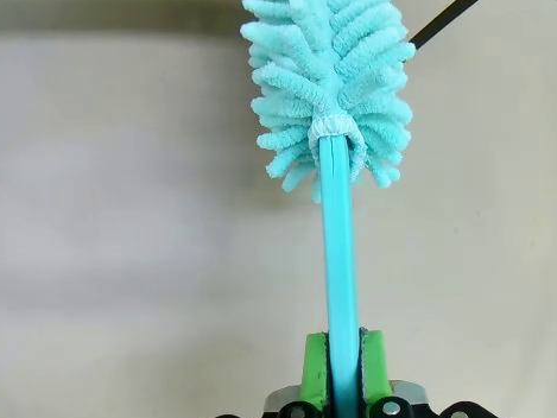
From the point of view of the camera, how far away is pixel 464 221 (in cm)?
33.6

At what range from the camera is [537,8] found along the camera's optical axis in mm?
428

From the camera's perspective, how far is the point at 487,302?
33.2cm

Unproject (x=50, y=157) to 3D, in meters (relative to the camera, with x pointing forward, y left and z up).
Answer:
(0.252, 0.148, 0.035)

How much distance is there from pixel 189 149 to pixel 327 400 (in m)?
0.203

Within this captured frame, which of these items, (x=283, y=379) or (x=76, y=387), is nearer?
(x=76, y=387)

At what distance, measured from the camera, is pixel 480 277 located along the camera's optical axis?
33.3cm

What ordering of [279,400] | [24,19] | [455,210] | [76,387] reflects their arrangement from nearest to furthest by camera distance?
1. [279,400]
2. [76,387]
3. [24,19]
4. [455,210]

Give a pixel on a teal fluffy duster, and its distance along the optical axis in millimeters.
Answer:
[329, 61], 141 millimeters

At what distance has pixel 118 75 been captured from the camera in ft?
0.894

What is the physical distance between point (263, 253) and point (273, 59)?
0.524ft

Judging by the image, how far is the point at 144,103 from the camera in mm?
275

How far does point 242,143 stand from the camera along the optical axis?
0.291m

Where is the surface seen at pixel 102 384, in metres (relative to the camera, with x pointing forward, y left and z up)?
(0.239, 0.112, -0.107)

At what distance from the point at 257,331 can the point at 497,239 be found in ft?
0.738

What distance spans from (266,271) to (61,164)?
0.152m

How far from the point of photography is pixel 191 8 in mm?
296

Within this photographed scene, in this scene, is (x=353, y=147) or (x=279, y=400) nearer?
(x=279, y=400)
